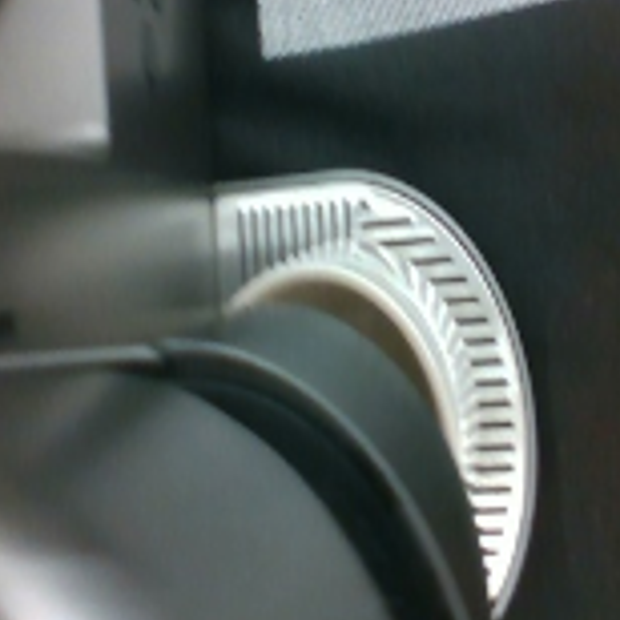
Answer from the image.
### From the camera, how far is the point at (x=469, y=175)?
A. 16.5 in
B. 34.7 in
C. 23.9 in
A

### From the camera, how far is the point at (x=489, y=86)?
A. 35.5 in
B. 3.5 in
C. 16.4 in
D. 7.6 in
C

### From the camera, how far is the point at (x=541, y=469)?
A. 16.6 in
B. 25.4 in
A

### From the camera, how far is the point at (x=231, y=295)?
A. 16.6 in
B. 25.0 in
A

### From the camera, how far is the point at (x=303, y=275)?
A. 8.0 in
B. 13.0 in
B

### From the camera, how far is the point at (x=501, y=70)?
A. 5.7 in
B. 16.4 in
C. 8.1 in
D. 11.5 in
B

